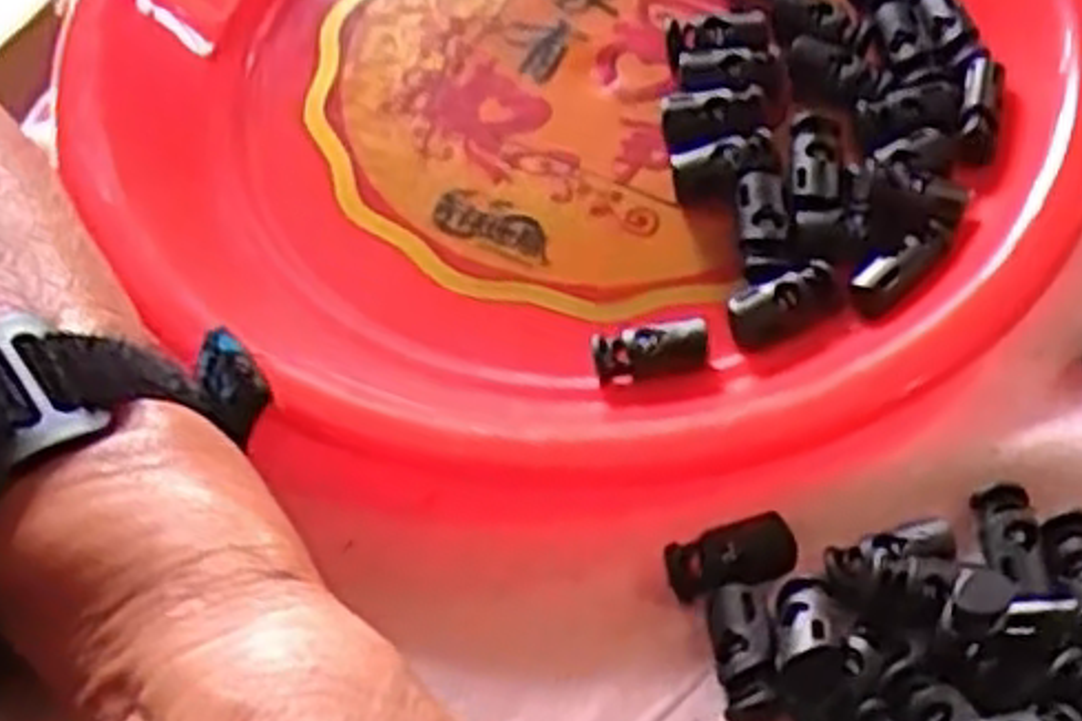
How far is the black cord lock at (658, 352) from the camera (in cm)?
31.1
